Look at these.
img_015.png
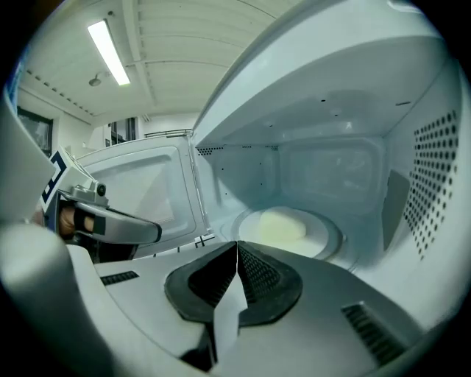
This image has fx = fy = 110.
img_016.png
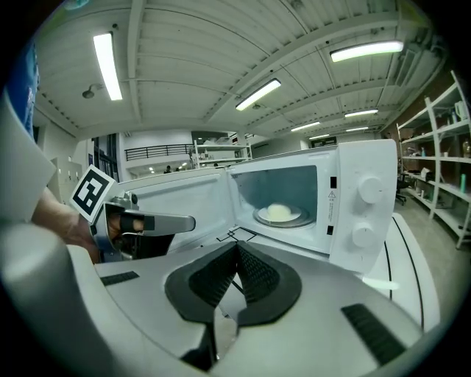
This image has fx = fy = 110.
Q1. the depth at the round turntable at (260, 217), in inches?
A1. 15.2

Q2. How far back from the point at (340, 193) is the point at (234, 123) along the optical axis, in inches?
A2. 148.2

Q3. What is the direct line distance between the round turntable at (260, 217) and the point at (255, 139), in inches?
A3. 203.5

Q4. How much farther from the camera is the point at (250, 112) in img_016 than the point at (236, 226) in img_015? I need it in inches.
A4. 118.2

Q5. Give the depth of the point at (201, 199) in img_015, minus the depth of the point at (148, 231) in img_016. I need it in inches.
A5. 4.9

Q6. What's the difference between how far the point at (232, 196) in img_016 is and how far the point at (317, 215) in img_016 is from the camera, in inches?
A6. 8.1

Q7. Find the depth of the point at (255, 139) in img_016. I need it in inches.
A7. 193.0

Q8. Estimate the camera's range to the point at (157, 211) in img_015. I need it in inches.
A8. 8.1

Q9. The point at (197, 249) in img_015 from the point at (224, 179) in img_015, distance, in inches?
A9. 7.0

